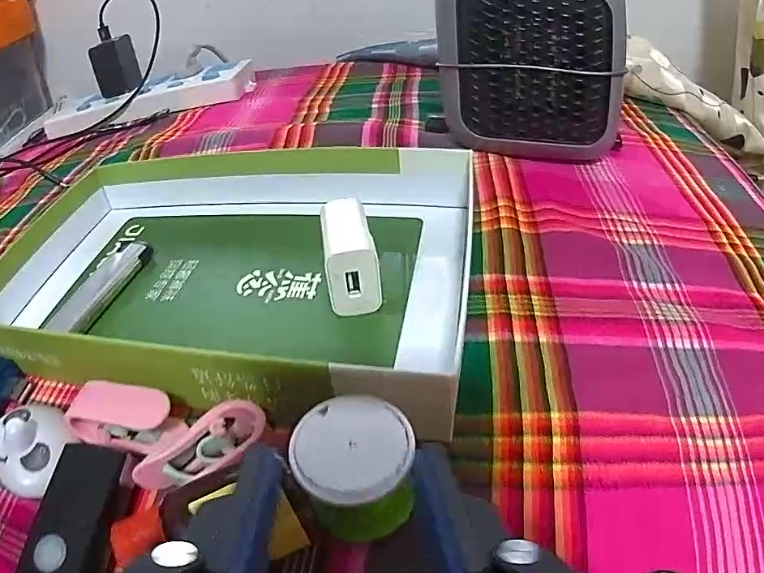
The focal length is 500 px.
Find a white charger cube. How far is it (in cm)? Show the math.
Location: (345, 233)
Edges: (344, 198), (357, 314)
Span in pixels = √((357 − 344)² + (314 − 198)²) = 117 px
Physical span ≈ 5.0 cm
Depth = focal length × physical span / span in pixels = 500 × 5.0 / 117 = 21.4 cm
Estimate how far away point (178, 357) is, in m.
0.161
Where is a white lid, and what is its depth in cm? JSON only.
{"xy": [354, 445], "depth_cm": 13.2}
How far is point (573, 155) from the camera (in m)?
0.281
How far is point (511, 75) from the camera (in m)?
0.255
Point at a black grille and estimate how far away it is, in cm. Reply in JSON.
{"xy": [504, 24], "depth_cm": 23.5}
